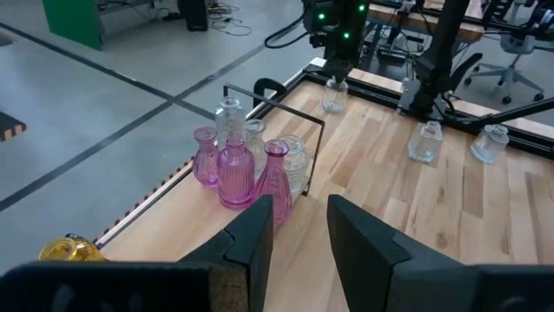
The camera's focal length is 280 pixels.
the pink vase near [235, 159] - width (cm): 6
